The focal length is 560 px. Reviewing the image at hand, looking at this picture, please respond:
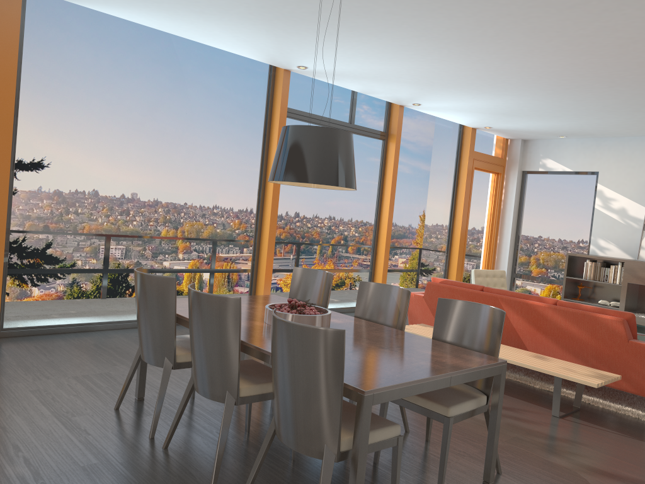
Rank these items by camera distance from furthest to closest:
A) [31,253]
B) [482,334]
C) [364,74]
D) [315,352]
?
[364,74]
[31,253]
[482,334]
[315,352]

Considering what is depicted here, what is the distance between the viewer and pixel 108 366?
4634 mm

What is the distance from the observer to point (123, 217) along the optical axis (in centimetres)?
589

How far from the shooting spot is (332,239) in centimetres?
796

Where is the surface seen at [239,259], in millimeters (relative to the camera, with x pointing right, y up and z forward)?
(-1034, -275, 6922)

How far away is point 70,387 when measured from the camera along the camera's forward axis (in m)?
4.06

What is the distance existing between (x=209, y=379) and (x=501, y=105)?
20.4 ft

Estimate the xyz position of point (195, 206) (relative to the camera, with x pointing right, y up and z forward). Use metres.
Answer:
(-1.46, 0.35, 6.44)

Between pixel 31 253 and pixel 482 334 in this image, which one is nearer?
pixel 482 334

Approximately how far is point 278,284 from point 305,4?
3766mm

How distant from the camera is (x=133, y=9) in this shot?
17.0 ft

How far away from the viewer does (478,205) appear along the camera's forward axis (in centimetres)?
1025

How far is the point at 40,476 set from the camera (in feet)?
9.11

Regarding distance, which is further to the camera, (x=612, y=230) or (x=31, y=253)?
(x=612, y=230)

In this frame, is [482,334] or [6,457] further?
[482,334]

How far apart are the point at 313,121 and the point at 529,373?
4.10 meters

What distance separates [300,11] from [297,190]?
9.65ft

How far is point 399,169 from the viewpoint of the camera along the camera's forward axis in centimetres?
879

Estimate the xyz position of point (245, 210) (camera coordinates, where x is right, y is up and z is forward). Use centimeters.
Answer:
(-95, 33, 692)

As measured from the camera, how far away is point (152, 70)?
5940 millimetres

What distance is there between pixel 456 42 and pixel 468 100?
248 centimetres

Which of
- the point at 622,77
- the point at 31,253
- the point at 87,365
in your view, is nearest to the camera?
the point at 87,365

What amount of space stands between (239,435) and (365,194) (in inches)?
209
